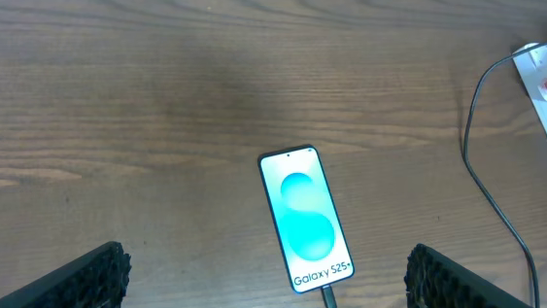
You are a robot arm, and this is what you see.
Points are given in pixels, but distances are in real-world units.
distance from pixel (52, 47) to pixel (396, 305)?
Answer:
about 0.510 metres
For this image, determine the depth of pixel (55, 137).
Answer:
about 0.345 metres
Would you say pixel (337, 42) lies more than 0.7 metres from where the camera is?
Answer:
nope
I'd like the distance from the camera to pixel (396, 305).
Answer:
about 0.364 metres
